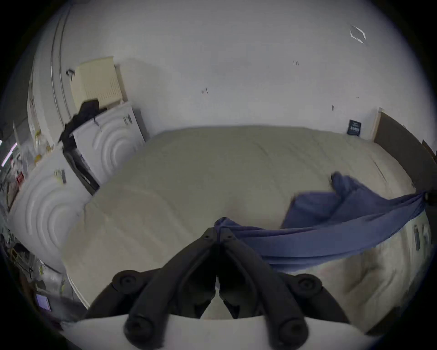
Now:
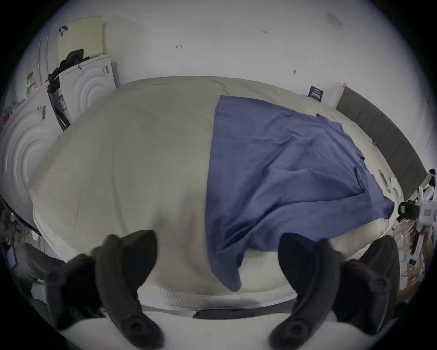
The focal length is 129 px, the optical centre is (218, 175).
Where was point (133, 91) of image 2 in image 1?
[160, 158]
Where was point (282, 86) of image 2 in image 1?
[321, 126]
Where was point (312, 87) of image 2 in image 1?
[350, 121]
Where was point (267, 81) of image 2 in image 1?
[305, 124]
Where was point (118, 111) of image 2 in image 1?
[145, 206]
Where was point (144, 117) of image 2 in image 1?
[178, 236]
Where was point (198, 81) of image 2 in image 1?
[233, 143]
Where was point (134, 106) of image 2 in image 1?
[163, 201]
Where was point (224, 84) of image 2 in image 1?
[265, 148]
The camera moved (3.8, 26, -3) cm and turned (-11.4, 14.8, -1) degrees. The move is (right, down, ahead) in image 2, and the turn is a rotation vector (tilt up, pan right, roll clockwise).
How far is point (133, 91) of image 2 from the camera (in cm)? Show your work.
Same point in image 1: (160, 158)
Lens distortion: too large to triangulate
Depth by eye ≈ 50.2 cm
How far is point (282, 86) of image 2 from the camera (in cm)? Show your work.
Same point in image 1: (321, 126)
Lens distortion: too large to triangulate
Depth by eye ≈ 86.6 cm
